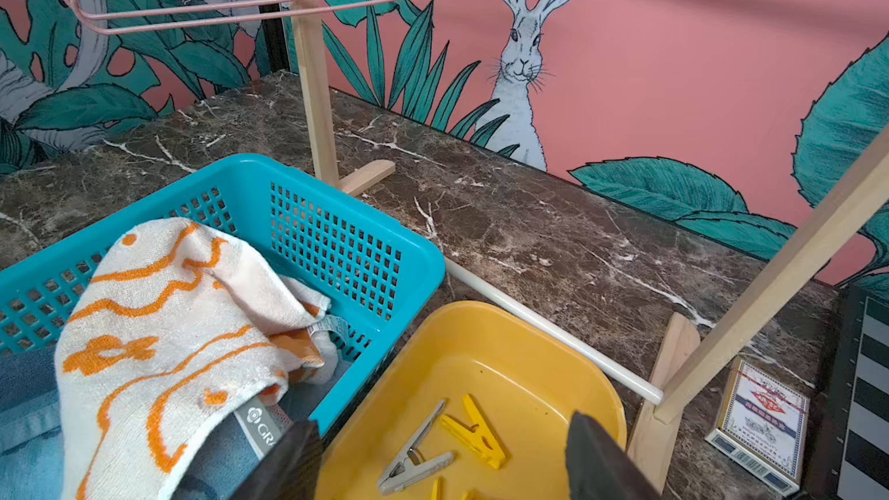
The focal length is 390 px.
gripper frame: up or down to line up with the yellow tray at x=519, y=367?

Down.

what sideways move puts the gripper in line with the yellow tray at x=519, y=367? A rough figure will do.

Right: 70 mm.

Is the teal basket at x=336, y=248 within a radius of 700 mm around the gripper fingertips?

Yes.

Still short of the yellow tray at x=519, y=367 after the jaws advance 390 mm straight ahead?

No.

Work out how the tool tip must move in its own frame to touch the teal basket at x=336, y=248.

Left: 101 mm, down: 111 mm, forward: 263 mm.

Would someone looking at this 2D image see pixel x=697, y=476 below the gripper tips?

Yes.

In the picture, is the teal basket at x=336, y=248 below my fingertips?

No.

